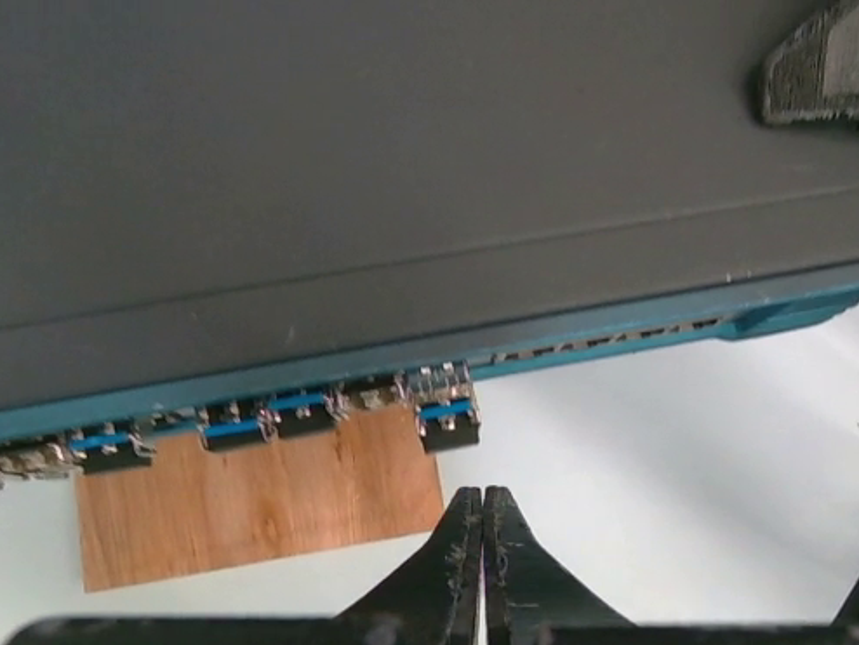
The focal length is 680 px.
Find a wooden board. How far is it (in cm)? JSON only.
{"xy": [199, 512], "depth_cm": 41.4}
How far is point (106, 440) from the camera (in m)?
0.14
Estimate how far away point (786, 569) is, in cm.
45.0
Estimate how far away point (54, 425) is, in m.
0.13
